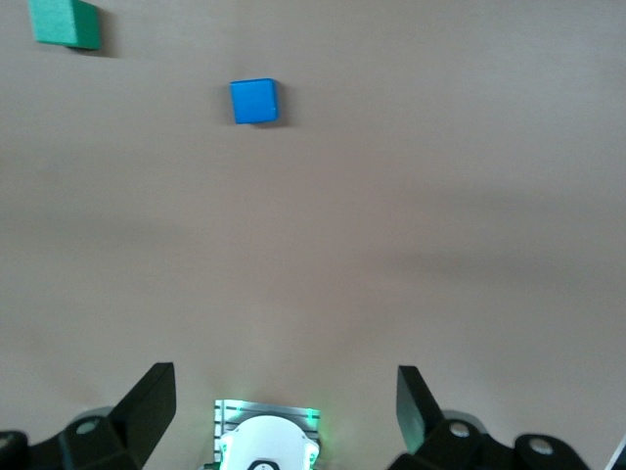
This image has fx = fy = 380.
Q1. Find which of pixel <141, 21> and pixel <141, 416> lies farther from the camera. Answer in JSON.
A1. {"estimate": "pixel <141, 21>"}

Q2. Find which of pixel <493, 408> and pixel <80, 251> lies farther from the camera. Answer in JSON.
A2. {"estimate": "pixel <493, 408>"}

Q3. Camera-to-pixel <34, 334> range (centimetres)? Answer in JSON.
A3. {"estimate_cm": 64.8}

